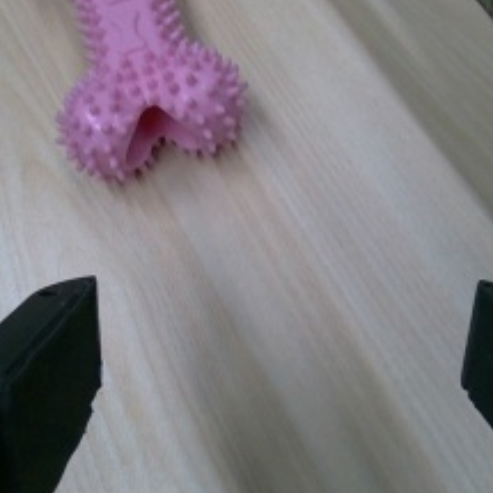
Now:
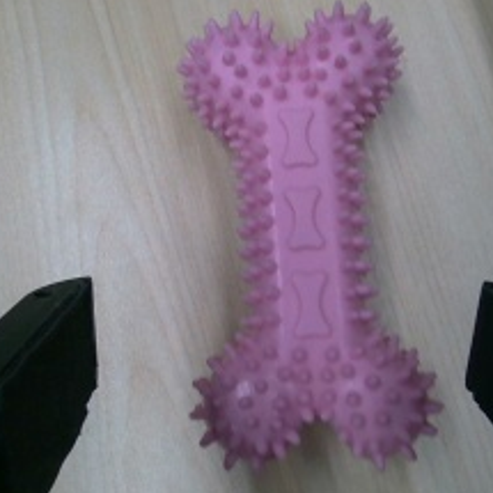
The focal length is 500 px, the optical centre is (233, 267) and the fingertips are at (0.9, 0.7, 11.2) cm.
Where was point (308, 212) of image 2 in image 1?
out of view
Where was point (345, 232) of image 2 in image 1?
out of view
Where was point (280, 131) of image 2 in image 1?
out of view
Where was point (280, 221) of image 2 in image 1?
out of view
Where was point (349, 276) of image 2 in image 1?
[156, 10]
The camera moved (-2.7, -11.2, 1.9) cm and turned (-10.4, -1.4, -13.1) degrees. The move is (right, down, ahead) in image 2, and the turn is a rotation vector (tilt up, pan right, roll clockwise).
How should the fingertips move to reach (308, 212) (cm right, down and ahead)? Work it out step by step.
In image 1: out of view, so can't triangulate
Depth by eye ≈ 12.1 cm
Right of the camera = (x - centre x) · depth / focal length = (308 - 233) · 12.1 / 500 = 1.8 cm
Down from the camera = (y - centre y) · depth / focal length = (212 - 267) · 12.1 / 500 = -1.3 cm
From the fingertips = (right, down, depth) - fingertips = (1.8, -1.3, 12.1) - (0.9, 0.7, 11.2) = (0.9, -2.0, 0.9) cm
Would closing now pinch that exact spot? maybe
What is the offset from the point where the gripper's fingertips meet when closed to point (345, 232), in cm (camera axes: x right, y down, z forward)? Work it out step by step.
In image 1: out of view, so can't triangulate
Depth by eye ≈ 12.1 cm
Right of the camera = (x - centre x) · depth / focal length = (345 - 233) · 12.1 / 500 = 2.7 cm
Down from the camera = (y - centre y) · depth / focal length = (232 - 267) · 12.1 / 500 = -0.8 cm
From the fingertips = (right, down, depth) - fingertips = (2.7, -0.8, 12.1) - (0.9, 0.7, 11.2) = (1.8, -1.5, 0.9) cm
Would closing now pinch that exact spot? maybe
